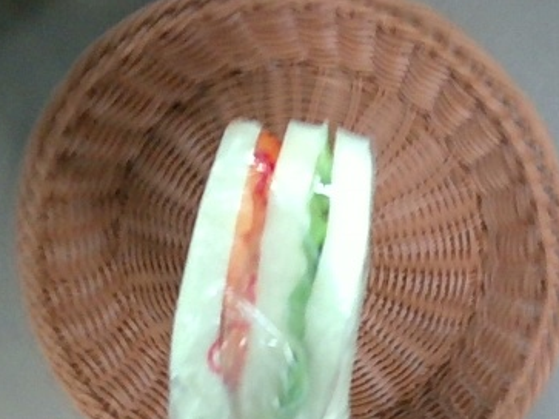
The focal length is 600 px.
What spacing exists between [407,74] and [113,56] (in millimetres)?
144

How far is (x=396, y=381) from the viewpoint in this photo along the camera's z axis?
347 mm

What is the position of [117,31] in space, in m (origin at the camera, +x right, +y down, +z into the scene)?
(-0.076, -0.083, 0.301)

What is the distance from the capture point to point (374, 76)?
0.316 m

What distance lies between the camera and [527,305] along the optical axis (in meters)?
0.294

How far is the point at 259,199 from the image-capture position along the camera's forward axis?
14.8 centimetres

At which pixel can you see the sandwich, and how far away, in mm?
[273, 315], 135 mm

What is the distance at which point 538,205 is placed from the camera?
10.91 inches

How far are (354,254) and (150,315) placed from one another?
0.254 metres

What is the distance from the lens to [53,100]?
0.315m

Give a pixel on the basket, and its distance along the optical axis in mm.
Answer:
(450, 176), 325 mm

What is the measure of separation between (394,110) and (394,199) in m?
0.048

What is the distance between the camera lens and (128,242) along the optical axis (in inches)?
14.33

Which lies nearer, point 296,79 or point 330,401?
point 330,401

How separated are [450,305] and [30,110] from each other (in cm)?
27.4

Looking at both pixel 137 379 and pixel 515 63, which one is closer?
pixel 515 63

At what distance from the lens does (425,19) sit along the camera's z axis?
27.5 centimetres

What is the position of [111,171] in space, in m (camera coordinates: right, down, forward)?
(-0.094, -0.020, 0.352)

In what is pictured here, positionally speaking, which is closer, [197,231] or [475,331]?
[197,231]
